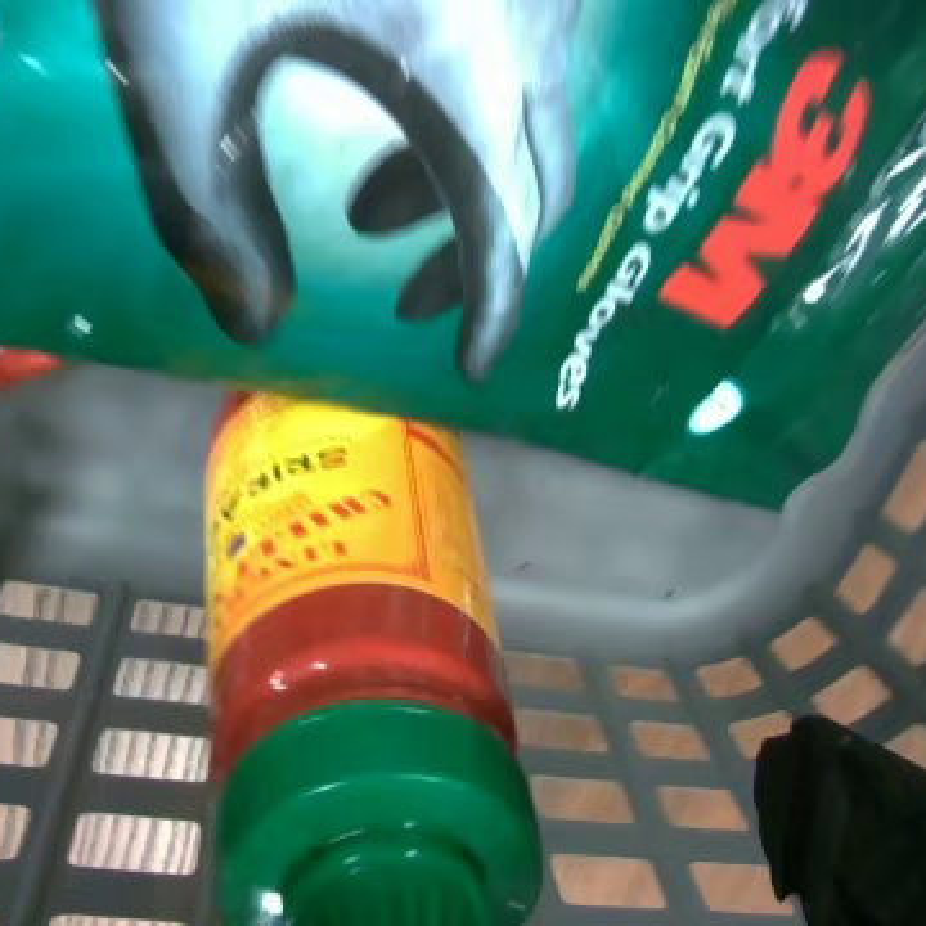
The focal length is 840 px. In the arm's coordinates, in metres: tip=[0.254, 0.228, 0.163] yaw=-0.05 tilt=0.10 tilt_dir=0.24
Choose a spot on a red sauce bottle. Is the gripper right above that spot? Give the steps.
Red sauce bottle: pixel (348, 582)
Going straight down, the gripper lands at: (375, 758)
Gap right in the picture ~ -0.001 m
Gap up in the picture ~ 0.006 m
Picture right, in the arm's axes = (cos(yaw), sin(yaw)) = (cos(-0.05), sin(-0.05)) = (0.999, -0.050)
Picture up, in the arm's axes = (-sin(yaw), cos(yaw)) = (0.050, 0.999)
Move = gap right * picture right + gap up * picture up = -0.001 * (0.999, -0.050) + 0.006 * (0.050, 0.999) = (-0.001, 0.006) m
New position = tip + move = (0.254, 0.228) + (-0.001, 0.006) = (0.253, 0.234) m
Distance to move = sqrt((-0.001)**2 + 0.006**2) = 0.006 m
Lined up (within 0.02 m)? 0.006 < 0.02, so yes
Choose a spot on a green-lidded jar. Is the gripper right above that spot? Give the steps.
Green-lidded jar: pixel (376, 811)
Going straight down, the gripper lands at: (375, 758)
Gap right in the picture ~ 0.000 m
Gap up in the picture ~ -0.004 m
Picture right, in the arm's axes = (cos(yaw), sin(yaw)) = (cos(-0.05), sin(-0.05)) = (0.999, -0.050)
Picture up, in the arm's axes = (-sin(yaw), cos(yaw)) = (0.050, 0.999)
Move = gap right * picture right + gap up * picture up = 0.000 * (0.999, -0.050) + (-0.004) * (0.050, 0.999) = (0.000, -0.004) m
New position = tip + move = (0.254, 0.228) + (0.000, -0.004) = (0.254, 0.224) m
Distance to move = sqrt(0.000**2 + (-0.004)**2) = 0.004 m
Lined up (within 0.02 m)? 0.004 < 0.02, so yes
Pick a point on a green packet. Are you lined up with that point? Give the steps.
Green packet: pixel (590, 227)
Going straight down, the gripper lands at: (375, 758)
Gap right in the picture ~ 0.048 m
Gap up in the picture ~ 0.046 m
Picture right, in the arm's axes = (cos(yaw), sin(yaw)) = (cos(-0.05), sin(-0.05)) = (0.999, -0.050)
Picture up, in the arm's axes = (-sin(yaw), cos(yaw)) = (0.050, 0.999)
Move = gap right * picture right + gap up * picture up = 0.048 * (0.999, -0.050) + 0.046 * (0.050, 0.999) = (0.050, 0.044) m
New position = tip + move = (0.254, 0.228) + (0.050, 0.044) = (0.304, 0.272) m
Distance to move = sqrt(0.050**2 + 0.044**2) = 0.067 m
Lined up (within 0.02 m)? 0.067 >= 0.02, so no
